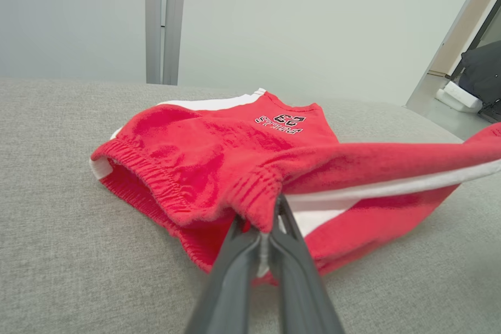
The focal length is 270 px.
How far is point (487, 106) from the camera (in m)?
2.43
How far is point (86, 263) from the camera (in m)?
0.16
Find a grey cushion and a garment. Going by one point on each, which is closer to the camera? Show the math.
Grey cushion: at (54, 283), depth ≈ 14.7 cm
Garment: at (200, 162), depth ≈ 20.4 cm
Compare the depths: 14.7 < 20.4
Closer: grey cushion
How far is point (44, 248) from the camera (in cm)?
15.9
